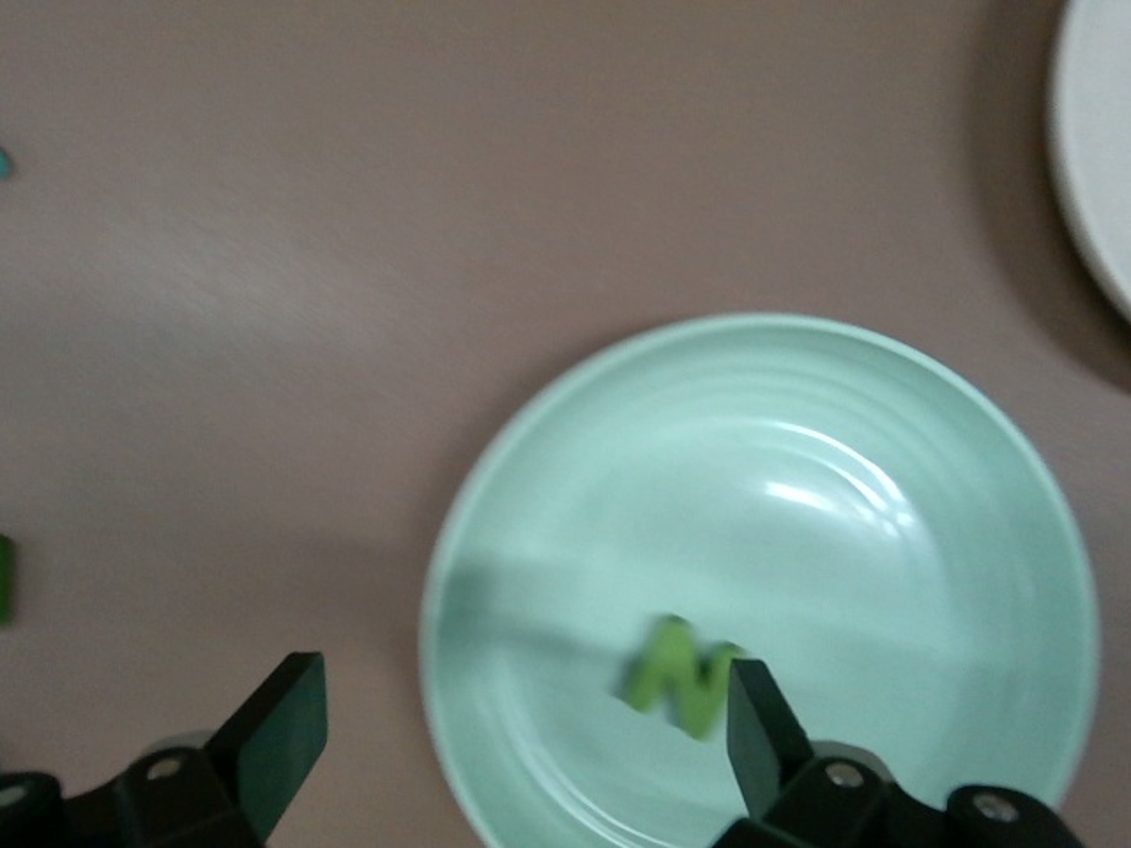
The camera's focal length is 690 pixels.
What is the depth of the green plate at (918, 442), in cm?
20.3
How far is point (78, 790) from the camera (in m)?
0.226
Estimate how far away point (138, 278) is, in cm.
22.1
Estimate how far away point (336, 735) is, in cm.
22.6
